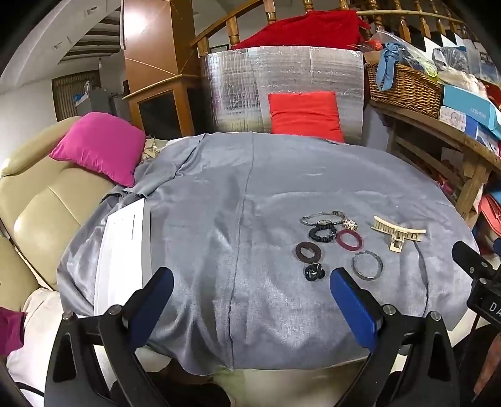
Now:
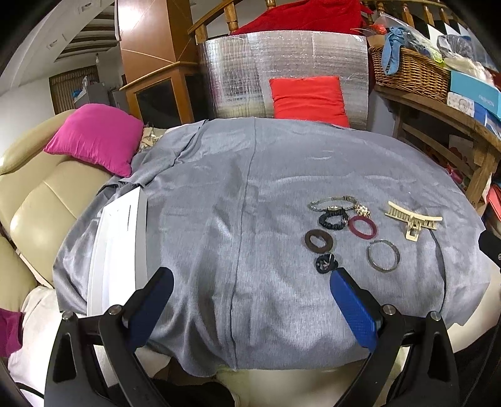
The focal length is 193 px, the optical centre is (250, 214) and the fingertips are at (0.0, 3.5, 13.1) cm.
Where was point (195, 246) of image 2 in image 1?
[197, 255]
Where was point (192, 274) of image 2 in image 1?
[195, 280]
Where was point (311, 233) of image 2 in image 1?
[301, 245]
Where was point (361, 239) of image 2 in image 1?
[347, 251]
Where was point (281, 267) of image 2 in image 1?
[274, 275]
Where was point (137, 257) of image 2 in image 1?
[142, 265]
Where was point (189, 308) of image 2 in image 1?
[192, 310]
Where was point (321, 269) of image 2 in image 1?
[310, 277]
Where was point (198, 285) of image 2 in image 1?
[200, 290]
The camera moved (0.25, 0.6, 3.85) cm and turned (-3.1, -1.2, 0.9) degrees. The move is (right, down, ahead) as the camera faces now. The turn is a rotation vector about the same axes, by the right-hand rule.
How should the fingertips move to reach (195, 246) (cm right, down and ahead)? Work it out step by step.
In image 1: (197, 255)
Lens distortion: small
With the camera's turn undone = (197, 255) rotated by (3.1, 1.2, -0.9) degrees = (202, 245)
Parallax in x = 202 − 195 = 7 px, too small to triangulate
Estimated depth ≈ 33.2 cm
Right of the camera ≈ -9.8 cm
Down from the camera ≈ 5.7 cm
Offset = (right, down, depth) − fingertips = (-9.8, 5.7, 33.2) − (0.0, 3.5, 13.1) = (-9.8, 2.2, 20.1) cm
If I closed now, would that point be between the fingertips? no
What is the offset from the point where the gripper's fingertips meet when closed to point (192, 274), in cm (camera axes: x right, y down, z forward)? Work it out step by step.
In image 1: (195, 280)
Lens distortion: small
With the camera's turn undone = (195, 280) rotated by (3.1, 1.2, -0.9) degrees = (201, 269)
Parallax in x = 201 − 192 = 9 px, too small to triangulate
Estimated depth ≈ 28.0 cm
Right of the camera ≈ -9.0 cm
Down from the camera ≈ 9.2 cm
Offset = (right, down, depth) − fingertips = (-9.0, 9.2, 28.0) − (0.0, 3.5, 13.1) = (-9.0, 5.7, 14.9) cm
If I closed now, would that point be between the fingertips? no
